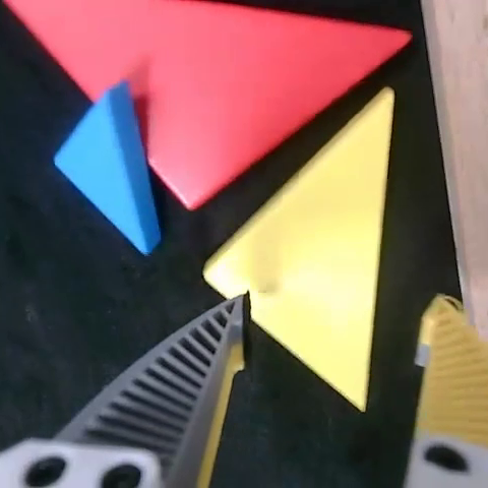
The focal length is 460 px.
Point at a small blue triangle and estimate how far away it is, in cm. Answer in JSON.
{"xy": [110, 168], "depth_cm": 11.2}
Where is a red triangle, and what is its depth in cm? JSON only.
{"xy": [212, 81], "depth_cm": 10.9}
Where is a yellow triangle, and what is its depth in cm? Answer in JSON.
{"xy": [312, 264], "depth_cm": 12.9}
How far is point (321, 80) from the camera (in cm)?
10.9
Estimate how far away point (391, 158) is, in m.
0.122
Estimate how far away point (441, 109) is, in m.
0.114
